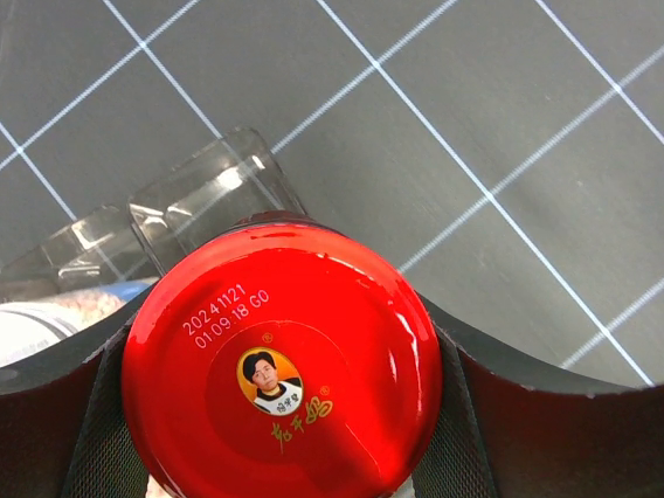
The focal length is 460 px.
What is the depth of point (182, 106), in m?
0.290
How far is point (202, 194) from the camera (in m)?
0.286
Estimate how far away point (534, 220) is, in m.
0.279
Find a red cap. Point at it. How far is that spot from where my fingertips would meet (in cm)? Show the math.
Where the fingertips would meet: pixel (280, 292), depth ~ 14.9 cm
Red cap: pixel (281, 374), depth ~ 8.8 cm
Ahead = object depth - fingertip depth = 8.8 - 14.9 = -6.1 cm
Right of the fingertips ~ 0.1 cm
Down from the fingertips ~ 0.8 cm
Straight-line distance = sqrt(ahead**2 + right**2 + down**2) = sqrt((-6.1)**2 + 0.1**2 + 0.8**2) = 6.2 cm
